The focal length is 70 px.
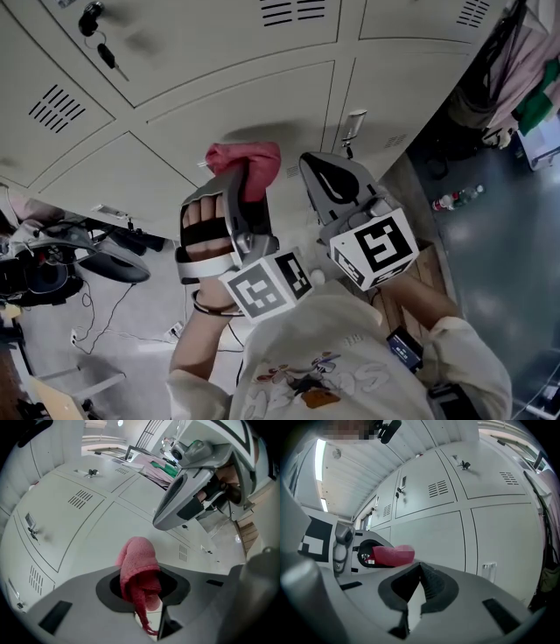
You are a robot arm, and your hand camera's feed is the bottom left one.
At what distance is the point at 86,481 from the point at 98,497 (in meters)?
0.110

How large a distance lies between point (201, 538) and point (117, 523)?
0.589 metres

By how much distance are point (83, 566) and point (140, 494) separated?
316 millimetres

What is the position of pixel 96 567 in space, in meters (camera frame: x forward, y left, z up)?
(0.126, 0.100, -0.081)

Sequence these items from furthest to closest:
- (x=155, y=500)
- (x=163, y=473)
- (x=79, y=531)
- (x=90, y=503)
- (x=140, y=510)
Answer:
(x=163, y=473), (x=155, y=500), (x=140, y=510), (x=90, y=503), (x=79, y=531)

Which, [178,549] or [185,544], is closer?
[178,549]

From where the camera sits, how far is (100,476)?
21.7 centimetres

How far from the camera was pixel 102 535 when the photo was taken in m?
0.156

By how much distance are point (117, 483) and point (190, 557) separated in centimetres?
49.5

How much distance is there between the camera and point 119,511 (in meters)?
0.199

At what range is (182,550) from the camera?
0.264 meters

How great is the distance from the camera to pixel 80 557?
118 mm

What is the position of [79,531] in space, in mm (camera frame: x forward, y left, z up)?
(134, 151, 0)

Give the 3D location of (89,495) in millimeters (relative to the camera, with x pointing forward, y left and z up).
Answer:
(171, 168, 119)

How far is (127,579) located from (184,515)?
0.299 ft

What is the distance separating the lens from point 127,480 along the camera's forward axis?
0.895ft

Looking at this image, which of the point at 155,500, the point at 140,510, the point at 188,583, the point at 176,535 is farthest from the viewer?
the point at 155,500

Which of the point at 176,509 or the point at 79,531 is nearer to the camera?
the point at 176,509

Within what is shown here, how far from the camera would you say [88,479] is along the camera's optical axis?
0.186 meters

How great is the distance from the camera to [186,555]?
0.874 feet

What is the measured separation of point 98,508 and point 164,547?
0.816 feet

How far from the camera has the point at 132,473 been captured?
0.318 metres
